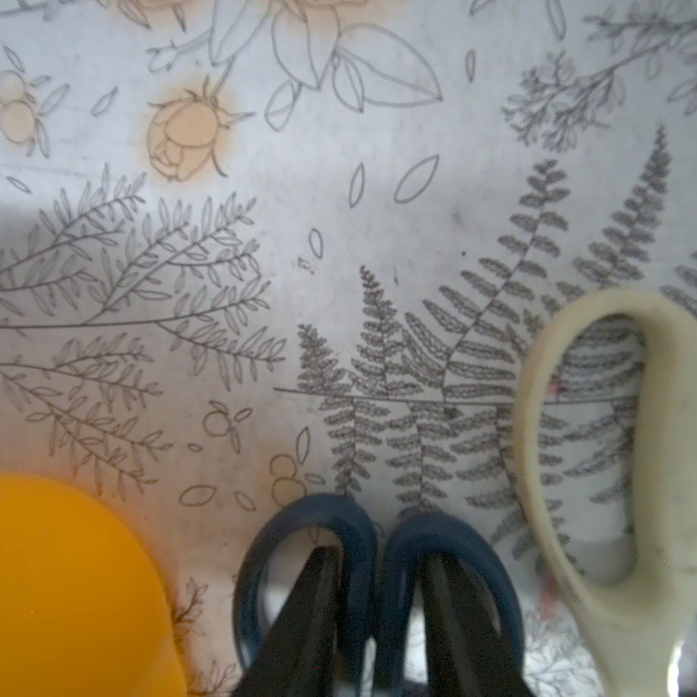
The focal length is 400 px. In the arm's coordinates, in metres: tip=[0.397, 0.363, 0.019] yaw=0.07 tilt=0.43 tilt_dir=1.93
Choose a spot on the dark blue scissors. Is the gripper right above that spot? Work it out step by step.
Dark blue scissors: at (308, 508)
Where the gripper would land: (382, 567)
Gap right in the picture ≈ -0.017 m
Gap up in the picture ≈ 0.014 m
Picture right, in the arm's axes = (cos(yaw), sin(yaw)) = (cos(0.07), sin(0.07)) = (0.998, 0.070)
Picture up, in the arm's axes = (-sin(yaw), cos(yaw)) = (-0.070, 0.998)
Move = gap right × picture right + gap up × picture up = -0.017 × (0.998, 0.070) + 0.014 × (-0.070, 0.998) = (-0.018, 0.013) m
Target = tip + move = (0.397, 0.363) + (-0.018, 0.013) = (0.379, 0.376) m
Length of the move = √((-0.018)² + 0.013²) = 0.022 m
Lined up (within 0.02 m)? 0.022 ≥ 0.02, so no
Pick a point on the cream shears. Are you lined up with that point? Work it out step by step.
Cream shears: at (674, 415)
Where the gripper would land: (382, 567)
Gap right in the picture ≈ 0.059 m
Gap up in the picture ≈ 0.038 m
Picture right, in the arm's axes = (cos(yaw), sin(yaw)) = (cos(0.07), sin(0.07)) = (0.998, 0.070)
Picture up, in the arm's axes = (-sin(yaw), cos(yaw)) = (-0.070, 0.998)
Move = gap right × picture right + gap up × picture up = 0.059 × (0.998, 0.070) + 0.038 × (-0.070, 0.998) = (0.056, 0.042) m
Target = tip + move = (0.397, 0.363) + (0.056, 0.042) = (0.453, 0.405) m
Length of the move = √(0.056² + 0.042²) = 0.070 m
Lined up (within 0.02 m)? 0.070 ≥ 0.02, so no
